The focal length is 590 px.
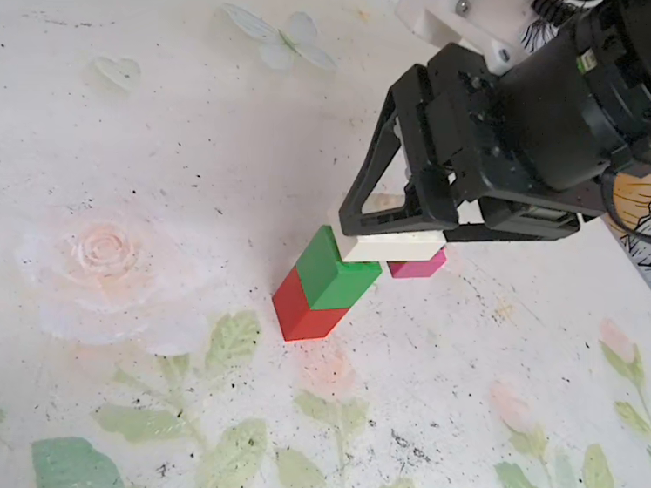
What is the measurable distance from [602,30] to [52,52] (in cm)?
36.8

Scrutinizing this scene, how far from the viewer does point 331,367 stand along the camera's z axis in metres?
0.38

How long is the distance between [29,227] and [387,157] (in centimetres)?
21.0

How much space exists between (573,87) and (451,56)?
5.1 cm

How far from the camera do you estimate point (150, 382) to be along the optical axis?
0.32 m

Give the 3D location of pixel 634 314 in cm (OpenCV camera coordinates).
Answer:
(32.1, 7.0, 60.1)

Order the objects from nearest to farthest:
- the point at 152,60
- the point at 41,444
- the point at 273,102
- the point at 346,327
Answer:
the point at 41,444
the point at 346,327
the point at 152,60
the point at 273,102

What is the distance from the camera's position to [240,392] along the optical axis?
0.34 meters

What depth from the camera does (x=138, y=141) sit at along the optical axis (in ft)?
1.39

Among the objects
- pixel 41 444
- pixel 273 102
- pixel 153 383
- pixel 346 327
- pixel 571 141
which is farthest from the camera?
pixel 273 102

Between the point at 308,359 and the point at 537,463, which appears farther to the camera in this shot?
the point at 537,463

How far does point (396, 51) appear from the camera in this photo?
2.240 ft

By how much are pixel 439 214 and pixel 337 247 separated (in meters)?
0.09

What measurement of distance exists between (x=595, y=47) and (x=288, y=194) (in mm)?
272

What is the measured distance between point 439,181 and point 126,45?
0.32m

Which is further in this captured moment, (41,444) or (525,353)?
(525,353)

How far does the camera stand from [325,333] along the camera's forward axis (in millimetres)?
385

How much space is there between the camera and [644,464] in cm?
47.3

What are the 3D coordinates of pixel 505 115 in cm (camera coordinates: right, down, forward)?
(7.8, -5.1, 25.7)

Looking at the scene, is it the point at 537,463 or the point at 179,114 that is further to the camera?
the point at 179,114

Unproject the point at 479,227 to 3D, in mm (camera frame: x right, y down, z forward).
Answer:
(81, -7, 308)

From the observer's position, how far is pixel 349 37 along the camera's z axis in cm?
65.0

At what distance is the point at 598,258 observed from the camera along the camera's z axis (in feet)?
2.08
